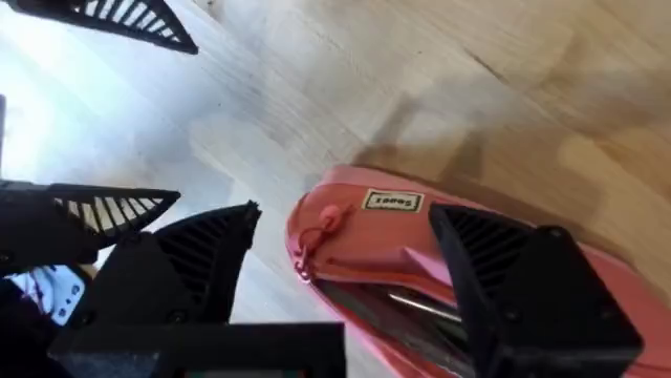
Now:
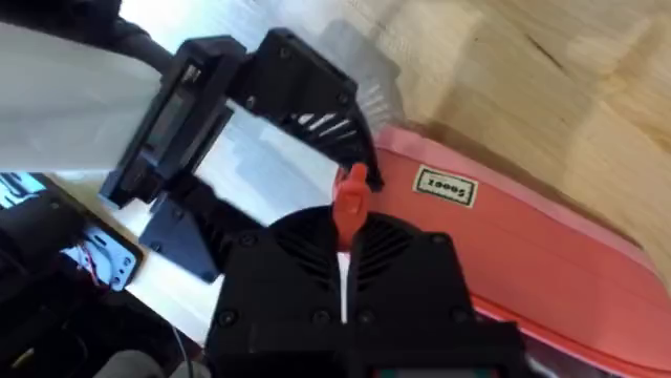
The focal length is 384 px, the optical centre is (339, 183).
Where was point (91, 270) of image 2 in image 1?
[37, 300]
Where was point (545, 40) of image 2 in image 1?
[482, 52]
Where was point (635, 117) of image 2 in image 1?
[575, 123]
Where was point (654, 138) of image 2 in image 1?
[596, 144]
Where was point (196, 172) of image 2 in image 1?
hidden
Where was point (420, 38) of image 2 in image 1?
[370, 53]
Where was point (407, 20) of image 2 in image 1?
[357, 37]
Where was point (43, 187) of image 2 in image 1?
hidden
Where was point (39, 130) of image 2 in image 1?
out of view
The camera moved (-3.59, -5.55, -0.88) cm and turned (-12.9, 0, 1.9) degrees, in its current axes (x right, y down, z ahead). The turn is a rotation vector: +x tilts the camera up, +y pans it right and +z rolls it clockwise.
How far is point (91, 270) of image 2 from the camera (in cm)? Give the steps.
Same point in image 1: (37, 300)
Lens distortion: small
With the camera's turn undone = (37, 300) rotated by (12.9, 0, -1.9) degrees = (53, 220)
Parallax in y = 220 - 270 = -50 px
Pixels from centre = 220 - 183 = 37 px
Depth = (focal length · move down - pixels from centre · move ahead) / parallax = (384 · (-5.55) - 37 · (-0.88)) / (-50) = (-2131.2 - (-32.56)) / (-50) = -2098.64 / (-50) = 42.0 cm
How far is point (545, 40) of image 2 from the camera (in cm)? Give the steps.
Same point in image 1: (482, 52)
Lens distortion: small
With the camera's turn undone = (482, 52) rotated by (12.9, 0, -1.9) degrees = (492, -60)
Parallax in y = -60 - 40 = -100 px
Pixels from centre = -60 - 183 = -243 px
Depth = (focal length · move down - pixels from centre · move ahead) / parallax = (384 · (-5.55) - (-243) · (-0.88)) / (-100) = (-2131.2 - 213.84) / (-100) = -2345.04 / (-100) = 23.5 cm
